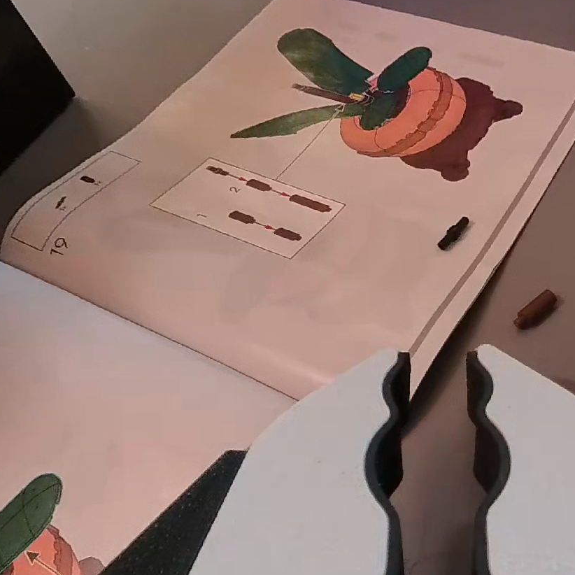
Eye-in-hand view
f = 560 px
**Question:** Please verify whether the lens is less than 110 mm from the point at (173, 459). Reply YES or NO.
**Answer:** NO.

**Question:** Depth-wise, the point at (128, 527) or the point at (506, 442): which comes first?
**Answer:** point at (506, 442)

**Question:** Which is the more distant of the point at (406, 210) and the point at (59, 145)?
**Answer:** point at (59, 145)

**Question:** How far back from the lens is the point at (550, 205), in millimetres? Leave out the unit.
**Answer:** 198

**Question:** What is the distance between the camera and the point at (513, 221), in millimetres? Leave out the unit.
**Answer:** 198

